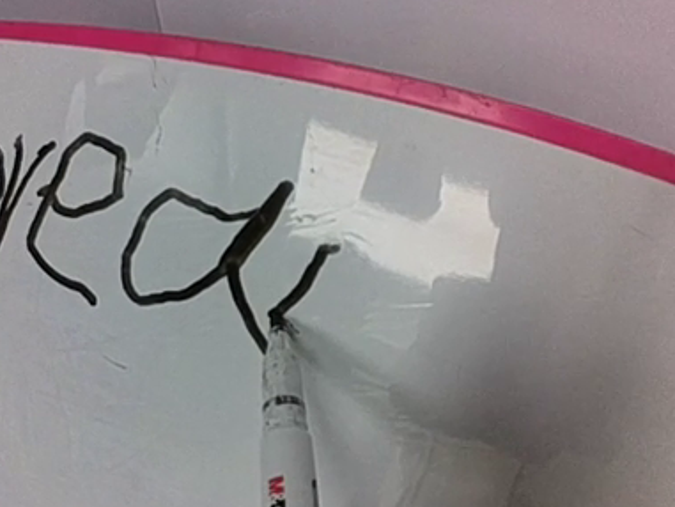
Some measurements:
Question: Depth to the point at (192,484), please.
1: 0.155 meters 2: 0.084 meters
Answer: 1

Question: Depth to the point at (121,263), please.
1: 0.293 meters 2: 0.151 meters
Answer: 2

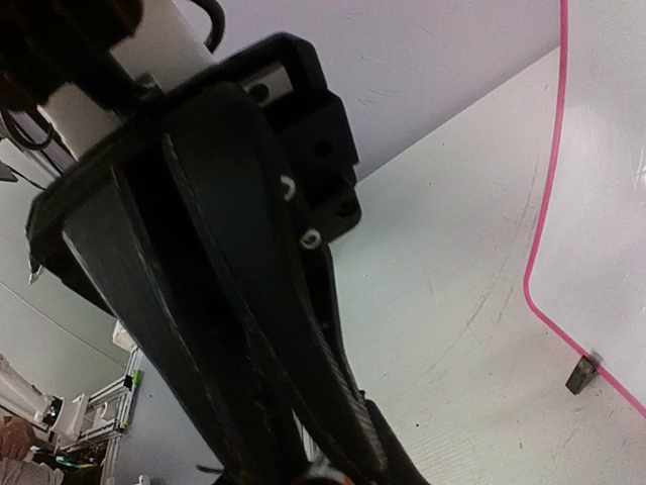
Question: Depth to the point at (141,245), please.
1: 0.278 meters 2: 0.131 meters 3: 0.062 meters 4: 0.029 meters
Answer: 3

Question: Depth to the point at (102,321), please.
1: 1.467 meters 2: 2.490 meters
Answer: 1

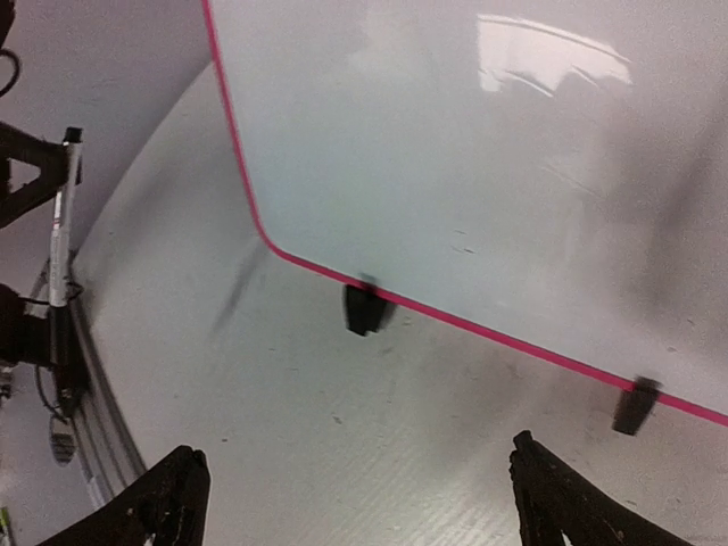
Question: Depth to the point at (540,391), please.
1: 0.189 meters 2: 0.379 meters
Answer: 1

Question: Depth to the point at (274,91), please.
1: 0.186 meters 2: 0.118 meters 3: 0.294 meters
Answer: 1

